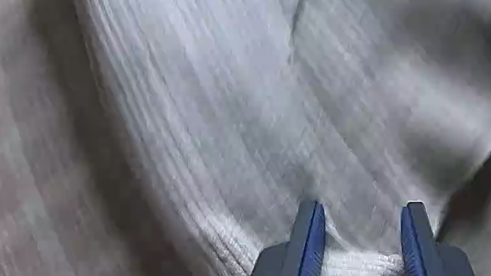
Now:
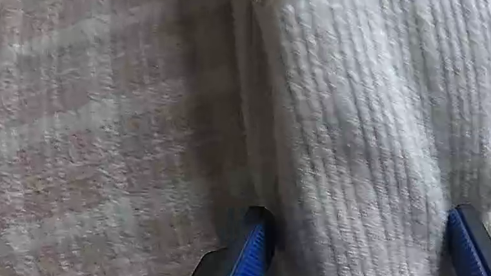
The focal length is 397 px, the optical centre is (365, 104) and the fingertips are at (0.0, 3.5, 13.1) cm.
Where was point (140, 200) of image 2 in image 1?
[55, 211]
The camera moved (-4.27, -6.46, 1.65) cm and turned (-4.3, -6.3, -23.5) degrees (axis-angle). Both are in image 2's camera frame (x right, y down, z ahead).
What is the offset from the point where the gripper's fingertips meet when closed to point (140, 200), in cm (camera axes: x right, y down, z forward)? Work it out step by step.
Match in image 1: (55, 211)
Lens distortion: too large to triangulate
Estimated depth ~ 13.3 cm
Right of the camera ~ -8.7 cm
Down from the camera ~ 3.7 cm
Offset = (right, down, depth) - fingertips = (-8.7, 3.7, 13.3) - (0.0, 3.5, 13.1) = (-8.7, 0.2, 0.2) cm
If I closed now, would that point be between the fingertips? no
